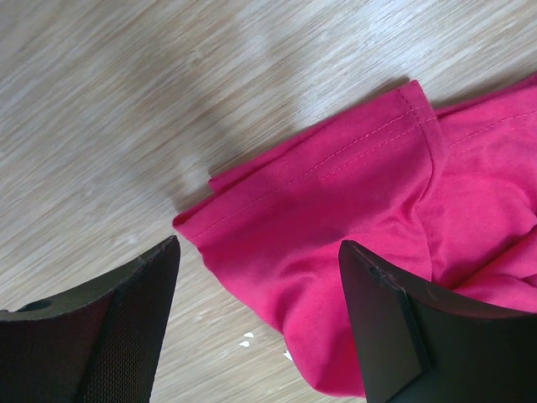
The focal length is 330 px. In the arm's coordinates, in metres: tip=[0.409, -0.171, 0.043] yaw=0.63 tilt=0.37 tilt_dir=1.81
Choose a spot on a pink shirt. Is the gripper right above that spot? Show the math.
Pink shirt: pixel (336, 209)
Going straight down, the gripper lands at: (257, 221)
Offset right in the image: about 0.036 m
Offset up in the image: about 0.009 m
Image right, in the arm's axes = (cos(yaw), sin(yaw)) = (cos(0.63), sin(0.63)) = (0.808, 0.589)
Image up, in the arm's axes = (-sin(yaw), cos(yaw)) = (-0.589, 0.808)
Move = offset right * image right + offset up * image up = 0.036 * (0.808, 0.589) + 0.009 * (-0.589, 0.808) = (0.024, 0.028) m
Target = tip + move = (0.409, -0.171) + (0.024, 0.028) = (0.433, -0.143) m
Distance to move = sqrt(0.024^2 + 0.028^2) = 0.037 m
Lined up (within 0.02 m)? 0.037 >= 0.02, so no
